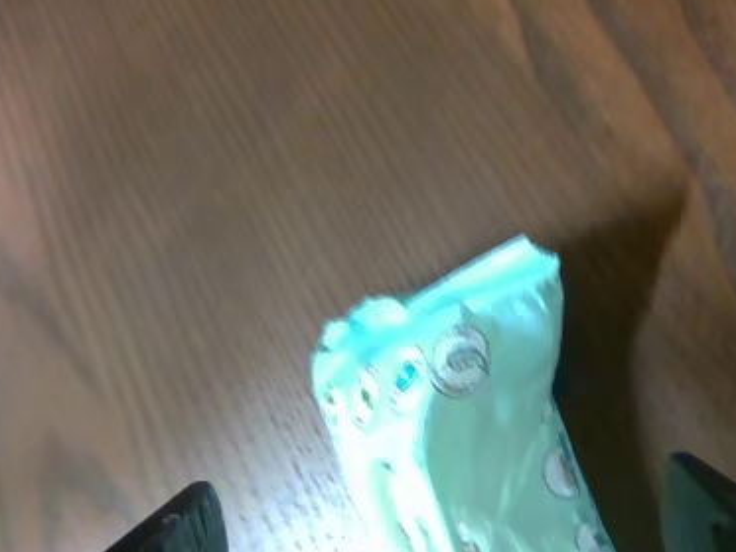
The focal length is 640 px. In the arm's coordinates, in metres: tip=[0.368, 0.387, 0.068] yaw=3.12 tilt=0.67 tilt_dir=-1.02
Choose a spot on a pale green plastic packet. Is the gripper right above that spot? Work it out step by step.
Pale green plastic packet: pixel (435, 363)
Spot straight below the gripper: (456, 504)
Offset right in the picture ~ -0.002 m
Offset up in the picture ~ 0.023 m
Picture right, in the arm's axes = (cos(yaw), sin(yaw)) = (cos(3.12), sin(3.12)) = (-1.000, 0.022)
Picture up, in the arm's axes = (-sin(yaw), cos(yaw)) = (-0.022, -1.000)
Move = offset right * picture right + offset up * picture up = -0.002 * (-1.000, 0.022) + 0.023 * (-0.022, -1.000) = (0.001, -0.023) m
New position = tip + move = (0.368, 0.387) + (0.001, -0.023) = (0.369, 0.364) m
Length of the move = sqrt(0.001**2 + (-0.023)**2) = 0.023 m
Lined up (within 0.02 m)? 0.023 >= 0.02, so no
